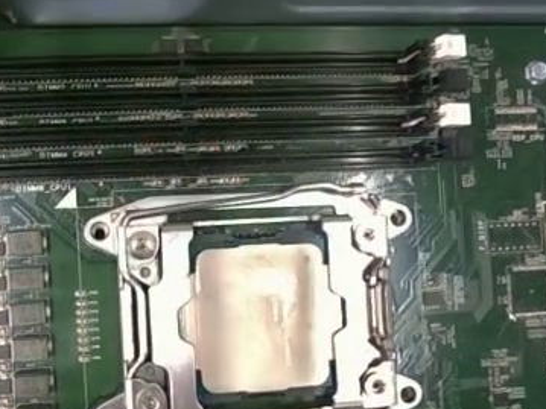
[request] Could you check if the point at 151,248 is closer to the camera than 20 inches?
[reply] Yes.
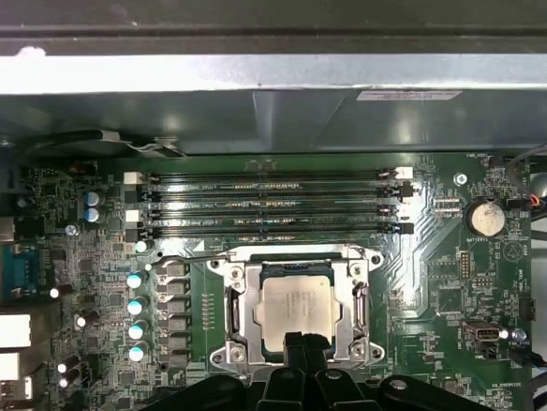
[request] Could you check if the cpu cover at 234,306 is closer to the camera than 6 inches?
[reply] No.
